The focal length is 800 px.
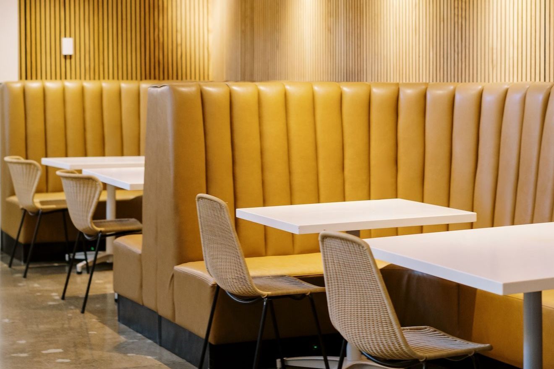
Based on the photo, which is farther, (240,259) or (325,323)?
(325,323)

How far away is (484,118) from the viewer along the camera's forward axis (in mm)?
4270

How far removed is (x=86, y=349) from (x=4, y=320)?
877 millimetres

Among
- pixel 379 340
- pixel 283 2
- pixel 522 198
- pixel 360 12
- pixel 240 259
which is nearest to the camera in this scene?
pixel 379 340

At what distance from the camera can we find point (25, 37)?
24.5 feet

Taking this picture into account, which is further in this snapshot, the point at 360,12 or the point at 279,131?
the point at 360,12

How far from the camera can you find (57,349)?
4.20m

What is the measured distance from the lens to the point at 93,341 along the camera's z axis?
4.36 metres

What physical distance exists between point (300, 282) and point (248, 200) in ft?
2.94

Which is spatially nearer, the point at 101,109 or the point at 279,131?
the point at 279,131

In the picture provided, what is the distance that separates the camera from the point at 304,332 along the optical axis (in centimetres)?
397

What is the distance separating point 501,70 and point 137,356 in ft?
8.07

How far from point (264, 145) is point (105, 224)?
1.44 meters

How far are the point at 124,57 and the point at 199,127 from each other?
3973 mm

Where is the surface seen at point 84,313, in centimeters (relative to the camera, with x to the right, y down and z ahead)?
(-121, 81, 498)

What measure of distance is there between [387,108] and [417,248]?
206cm

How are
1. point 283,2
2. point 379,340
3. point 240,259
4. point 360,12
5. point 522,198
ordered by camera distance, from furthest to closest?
point 283,2, point 360,12, point 522,198, point 240,259, point 379,340

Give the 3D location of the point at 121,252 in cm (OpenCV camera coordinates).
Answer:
(-93, 41, 473)

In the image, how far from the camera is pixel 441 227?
449 cm

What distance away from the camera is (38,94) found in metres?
6.88

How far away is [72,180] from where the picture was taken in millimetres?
5023

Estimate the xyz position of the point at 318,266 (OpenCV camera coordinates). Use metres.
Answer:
(0.21, 0.42, 4.05)

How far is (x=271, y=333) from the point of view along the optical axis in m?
3.91
